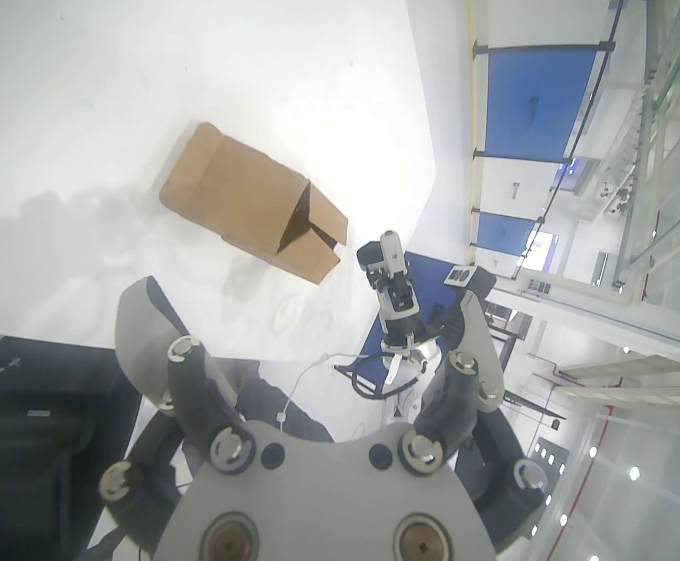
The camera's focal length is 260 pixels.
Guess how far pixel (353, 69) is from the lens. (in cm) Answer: roughly 33.5 centimetres
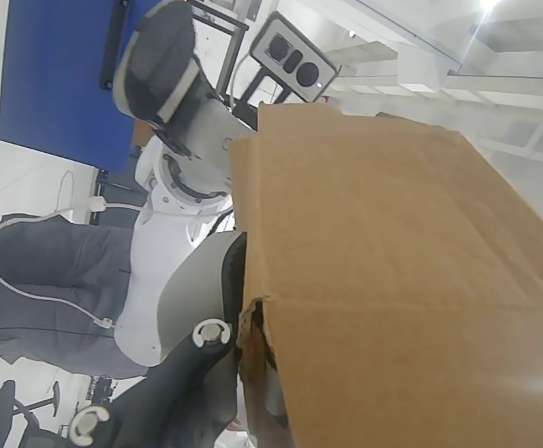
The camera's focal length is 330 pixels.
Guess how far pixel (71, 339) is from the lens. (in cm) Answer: roughly 73.1 centimetres
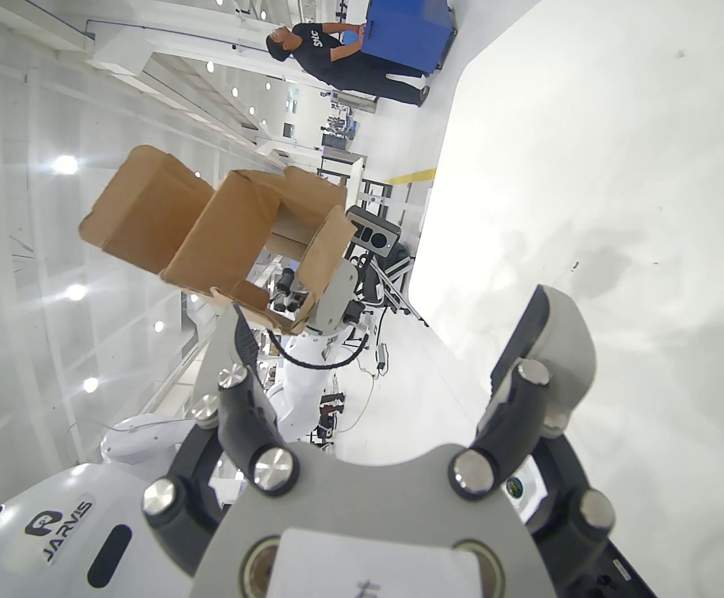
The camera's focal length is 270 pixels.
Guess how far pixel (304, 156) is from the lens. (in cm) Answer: roughly 661.6 centimetres
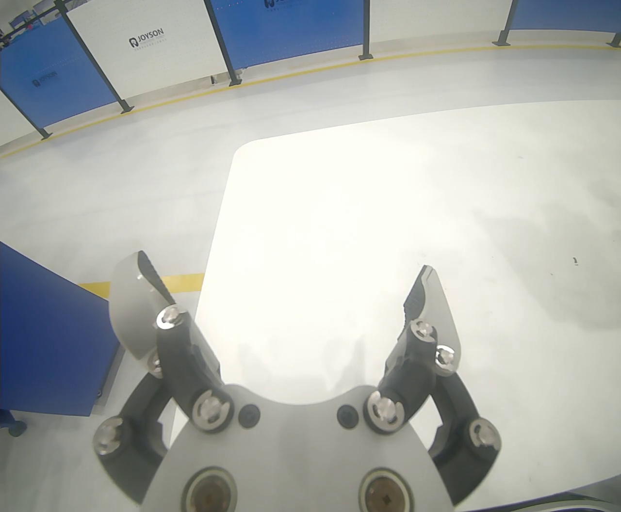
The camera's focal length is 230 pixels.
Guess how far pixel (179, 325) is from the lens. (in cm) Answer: roughly 7.6 centimetres
